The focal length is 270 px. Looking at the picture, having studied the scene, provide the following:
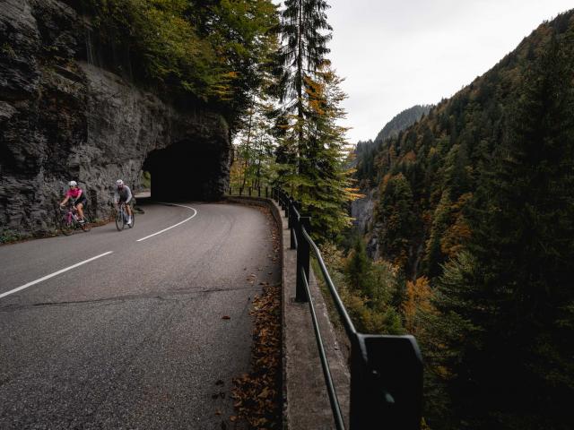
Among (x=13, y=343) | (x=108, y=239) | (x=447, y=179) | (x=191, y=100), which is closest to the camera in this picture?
(x=13, y=343)

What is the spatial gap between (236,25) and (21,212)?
18.9 metres

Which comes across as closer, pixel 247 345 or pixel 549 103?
pixel 247 345

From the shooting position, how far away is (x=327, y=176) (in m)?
14.1

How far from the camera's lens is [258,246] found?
8141mm

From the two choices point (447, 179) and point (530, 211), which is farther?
point (447, 179)

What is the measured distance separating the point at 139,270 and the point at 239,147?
27.9 m

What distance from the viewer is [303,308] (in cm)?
350

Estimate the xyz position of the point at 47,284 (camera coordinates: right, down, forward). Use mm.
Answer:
(-4361, 1264, 4914)

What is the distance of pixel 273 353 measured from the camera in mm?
3123

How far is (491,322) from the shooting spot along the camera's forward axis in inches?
387

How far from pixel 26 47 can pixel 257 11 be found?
16.2 meters

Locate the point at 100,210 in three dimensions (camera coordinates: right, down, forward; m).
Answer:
(-9.20, -0.20, 13.30)

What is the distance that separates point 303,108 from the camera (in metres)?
14.4

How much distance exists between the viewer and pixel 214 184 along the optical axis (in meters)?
27.9

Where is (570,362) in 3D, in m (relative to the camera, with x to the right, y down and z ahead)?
(8.38, 4.35, 7.98)

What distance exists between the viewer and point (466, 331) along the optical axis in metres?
10.2

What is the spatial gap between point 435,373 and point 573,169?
10.0m

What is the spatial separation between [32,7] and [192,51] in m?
8.48

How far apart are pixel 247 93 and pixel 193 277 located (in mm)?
24726

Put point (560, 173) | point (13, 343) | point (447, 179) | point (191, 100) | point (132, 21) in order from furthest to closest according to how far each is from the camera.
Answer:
1. point (447, 179)
2. point (191, 100)
3. point (132, 21)
4. point (560, 173)
5. point (13, 343)

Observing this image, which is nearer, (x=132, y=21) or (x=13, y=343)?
(x=13, y=343)

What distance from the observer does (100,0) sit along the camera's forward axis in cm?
1202
